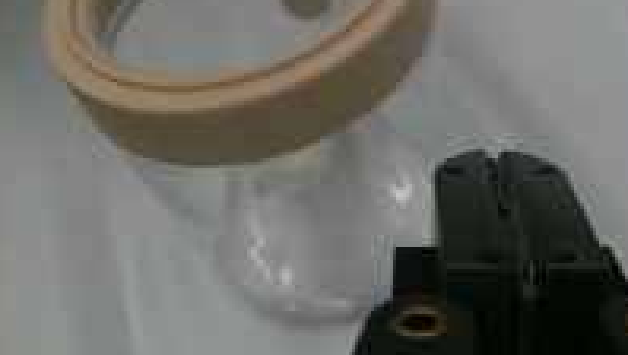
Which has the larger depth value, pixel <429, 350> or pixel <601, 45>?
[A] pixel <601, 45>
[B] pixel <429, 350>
A

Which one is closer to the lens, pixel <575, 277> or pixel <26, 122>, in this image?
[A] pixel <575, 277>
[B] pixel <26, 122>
A

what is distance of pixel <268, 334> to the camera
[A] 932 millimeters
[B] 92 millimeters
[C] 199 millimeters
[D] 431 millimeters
C

